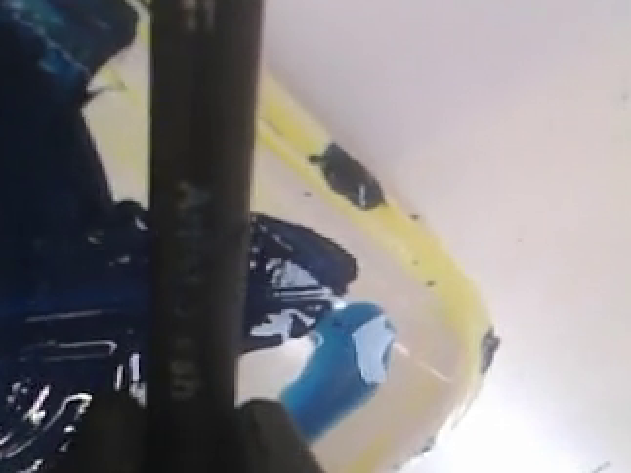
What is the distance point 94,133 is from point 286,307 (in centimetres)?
5.4

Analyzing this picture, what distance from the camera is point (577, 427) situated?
0.25 meters

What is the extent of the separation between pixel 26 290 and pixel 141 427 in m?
0.06

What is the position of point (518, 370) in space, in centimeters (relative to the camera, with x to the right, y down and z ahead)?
(4.6, 3.1, 22.9)

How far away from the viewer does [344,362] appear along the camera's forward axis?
0.20m

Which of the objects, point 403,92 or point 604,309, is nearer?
point 403,92

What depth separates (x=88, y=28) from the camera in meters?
0.14

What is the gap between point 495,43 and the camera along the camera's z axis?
18.1 centimetres

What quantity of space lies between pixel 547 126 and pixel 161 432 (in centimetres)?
11.7

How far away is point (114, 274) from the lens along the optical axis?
6.53 inches

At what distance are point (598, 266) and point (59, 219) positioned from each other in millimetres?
123

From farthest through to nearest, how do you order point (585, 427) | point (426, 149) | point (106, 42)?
1. point (585, 427)
2. point (426, 149)
3. point (106, 42)

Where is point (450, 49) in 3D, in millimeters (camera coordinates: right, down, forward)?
(24, -33, 178)

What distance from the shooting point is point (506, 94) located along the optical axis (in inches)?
7.39

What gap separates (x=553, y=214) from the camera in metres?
0.21

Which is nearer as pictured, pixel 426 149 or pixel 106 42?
pixel 106 42

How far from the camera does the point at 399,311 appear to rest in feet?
0.66
